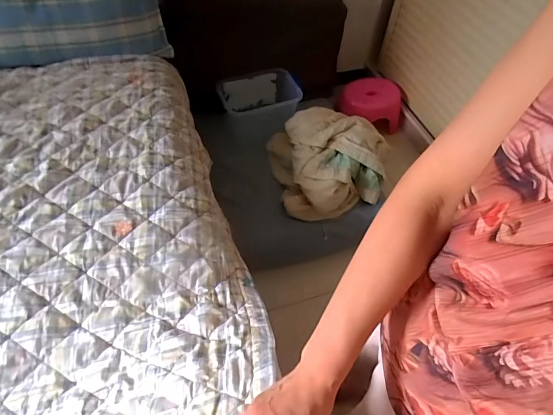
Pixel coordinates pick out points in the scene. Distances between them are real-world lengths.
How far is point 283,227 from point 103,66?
0.738 m

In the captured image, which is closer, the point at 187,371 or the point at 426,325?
the point at 426,325

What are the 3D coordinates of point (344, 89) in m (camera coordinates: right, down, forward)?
(0.303, -0.525, 1.669)

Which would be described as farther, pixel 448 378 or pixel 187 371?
pixel 187 371

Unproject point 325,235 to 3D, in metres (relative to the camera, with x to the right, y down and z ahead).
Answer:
(0.164, 0.093, 1.265)

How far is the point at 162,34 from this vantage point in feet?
3.702

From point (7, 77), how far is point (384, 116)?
136.1 cm

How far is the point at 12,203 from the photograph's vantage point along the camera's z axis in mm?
826

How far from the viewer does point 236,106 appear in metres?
1.479

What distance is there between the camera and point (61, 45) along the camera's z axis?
1028mm

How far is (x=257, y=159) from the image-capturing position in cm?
138.2

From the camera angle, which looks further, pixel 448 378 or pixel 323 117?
pixel 323 117

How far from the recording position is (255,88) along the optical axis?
1.456 metres

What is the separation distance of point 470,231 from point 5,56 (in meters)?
1.227

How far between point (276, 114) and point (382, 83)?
0.579m

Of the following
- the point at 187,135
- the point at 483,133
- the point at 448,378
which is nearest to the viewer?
the point at 483,133

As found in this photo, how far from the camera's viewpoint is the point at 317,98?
5.350ft

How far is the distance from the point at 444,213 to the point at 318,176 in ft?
3.024

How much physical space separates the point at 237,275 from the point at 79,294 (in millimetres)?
317

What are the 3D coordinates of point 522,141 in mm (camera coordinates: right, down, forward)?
(164, -44, 250)

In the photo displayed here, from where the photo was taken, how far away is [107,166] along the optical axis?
0.921 metres

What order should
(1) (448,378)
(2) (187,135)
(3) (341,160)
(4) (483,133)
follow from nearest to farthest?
(4) (483,133)
(1) (448,378)
(2) (187,135)
(3) (341,160)

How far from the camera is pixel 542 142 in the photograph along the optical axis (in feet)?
0.778
